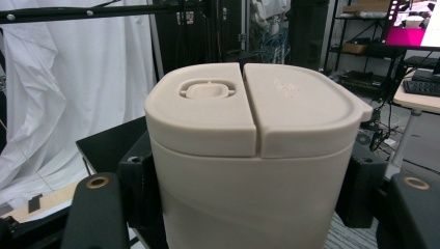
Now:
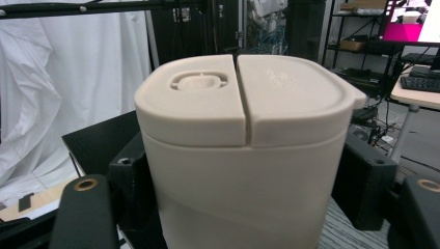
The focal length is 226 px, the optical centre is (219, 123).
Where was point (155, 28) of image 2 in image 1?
[158, 31]
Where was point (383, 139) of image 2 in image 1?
[385, 142]
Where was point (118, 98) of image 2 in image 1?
[122, 100]
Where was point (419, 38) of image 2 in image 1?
[422, 43]
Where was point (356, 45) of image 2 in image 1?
[359, 48]
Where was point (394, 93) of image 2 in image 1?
[397, 98]
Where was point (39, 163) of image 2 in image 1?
[44, 163]
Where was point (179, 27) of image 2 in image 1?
[183, 30]
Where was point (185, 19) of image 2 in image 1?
[189, 21]
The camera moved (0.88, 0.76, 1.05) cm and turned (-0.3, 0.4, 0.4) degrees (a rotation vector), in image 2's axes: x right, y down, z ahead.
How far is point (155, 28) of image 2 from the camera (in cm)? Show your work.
Match in image 1: (158, 31)
Lens distortion: small
Corrected for the turn = (158, 31) rotated by (0.3, -0.4, -0.4) degrees = (156, 30)
Parallax in y = 30 - 28 = 2 px, too small to triangulate
Depth by eye: about 175.2 cm
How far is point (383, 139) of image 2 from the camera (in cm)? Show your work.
Match in image 1: (385, 142)
Lens distortion: small
Corrected for the turn = (385, 142) rotated by (0.3, -0.4, -0.4) degrees = (383, 140)
Parallax in y = 140 - 139 = 1 px, too small to triangulate
Depth by eye: about 173.8 cm
